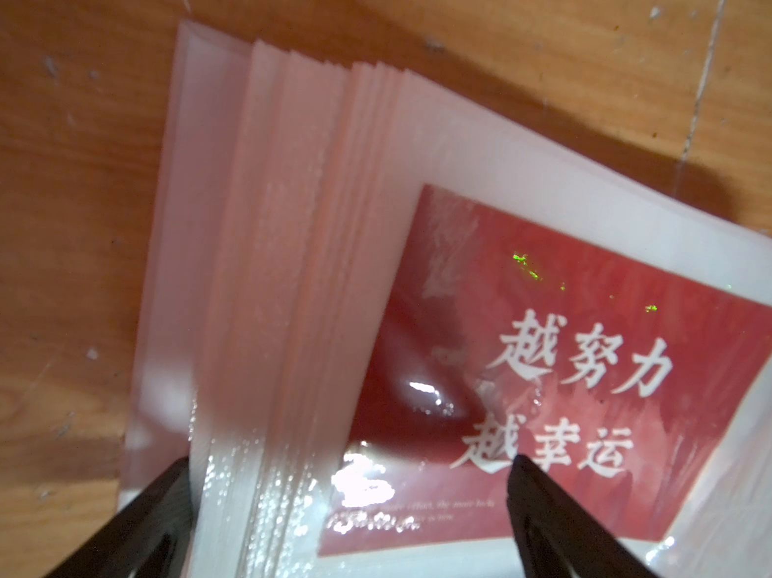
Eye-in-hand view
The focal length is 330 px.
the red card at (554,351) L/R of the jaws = Right
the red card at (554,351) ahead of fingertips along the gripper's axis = 2 centimeters
